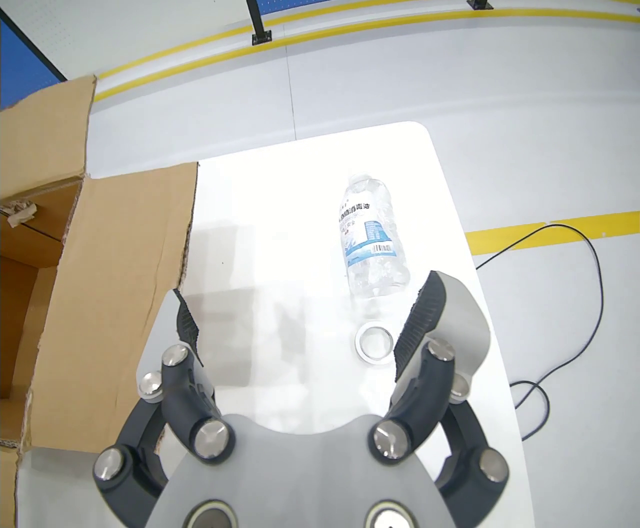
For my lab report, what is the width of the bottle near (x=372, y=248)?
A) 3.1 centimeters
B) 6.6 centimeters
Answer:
B
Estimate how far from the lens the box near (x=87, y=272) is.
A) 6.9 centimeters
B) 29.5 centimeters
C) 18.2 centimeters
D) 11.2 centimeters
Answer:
C
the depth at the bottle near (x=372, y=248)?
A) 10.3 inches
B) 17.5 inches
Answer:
A
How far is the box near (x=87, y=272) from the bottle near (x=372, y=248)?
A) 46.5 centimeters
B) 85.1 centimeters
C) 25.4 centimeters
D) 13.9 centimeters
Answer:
C
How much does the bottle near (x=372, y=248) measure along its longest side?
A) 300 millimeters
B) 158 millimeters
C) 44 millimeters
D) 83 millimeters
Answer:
B
